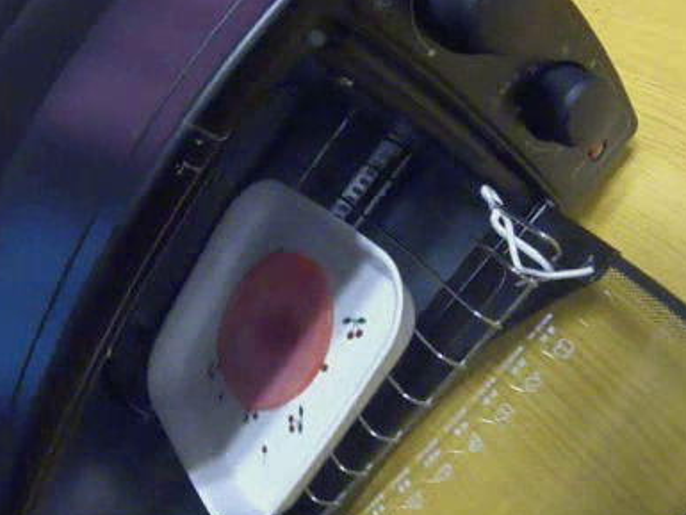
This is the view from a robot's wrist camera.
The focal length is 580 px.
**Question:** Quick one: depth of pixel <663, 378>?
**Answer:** 218 millimeters.

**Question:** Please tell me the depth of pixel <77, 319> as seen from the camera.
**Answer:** 157 millimeters.

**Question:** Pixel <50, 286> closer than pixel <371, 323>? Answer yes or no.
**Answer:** Yes.

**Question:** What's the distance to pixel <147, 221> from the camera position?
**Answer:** 154 millimeters.

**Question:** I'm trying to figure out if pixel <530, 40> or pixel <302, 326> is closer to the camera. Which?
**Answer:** Pixel <530, 40>.

